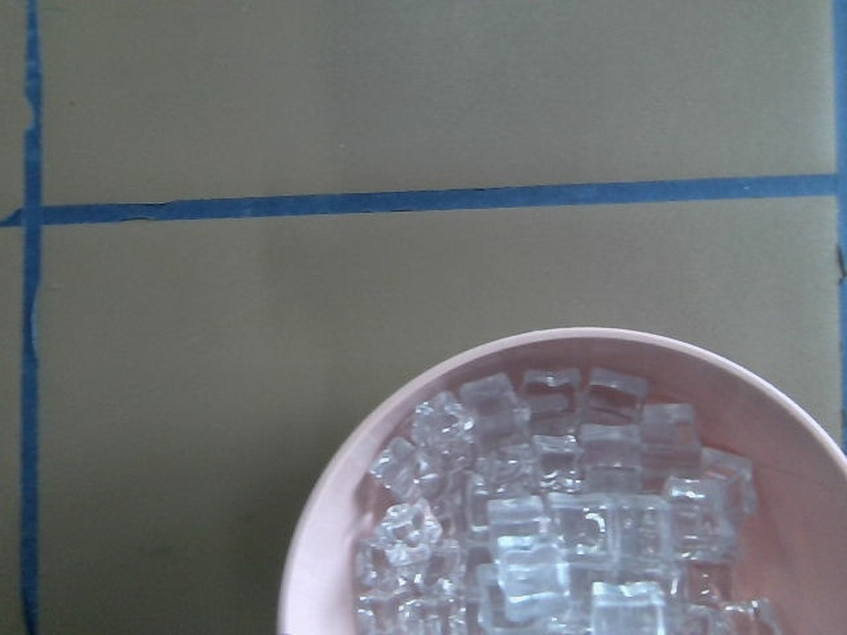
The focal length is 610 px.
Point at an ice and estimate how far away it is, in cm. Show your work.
Pixel: (548, 390)
Opposite edges: (550, 371), (550, 434)
Apparent size = 434 - 371 = 63 px
Actual size ≈ 2.6 cm
Distance from the camera = focal length · actual size / apparent size = 610 · 2.6 / 63 = 25.2 cm
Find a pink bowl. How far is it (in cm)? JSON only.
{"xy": [792, 565], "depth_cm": 23.7}
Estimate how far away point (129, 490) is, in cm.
31.3
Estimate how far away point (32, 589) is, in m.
0.32
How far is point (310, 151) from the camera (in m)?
0.31
